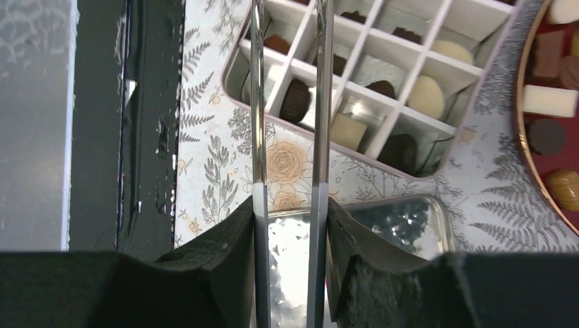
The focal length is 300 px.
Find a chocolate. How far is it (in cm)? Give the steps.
Pixel: (296, 99)
Edge pixels: (289, 122), (303, 83)
Size in pixels = √((303 − 289)² + (122 − 83)²) = 41 px
Actual size ≈ 3.5 cm
Distance from the camera = focal length × actual size / size in pixels = 300 × 3.5 / 41 = 25.6 cm
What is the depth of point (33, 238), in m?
0.318
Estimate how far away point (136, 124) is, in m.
0.300
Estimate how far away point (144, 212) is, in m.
0.301
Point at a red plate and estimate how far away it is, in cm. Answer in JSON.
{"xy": [543, 164], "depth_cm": 24.0}
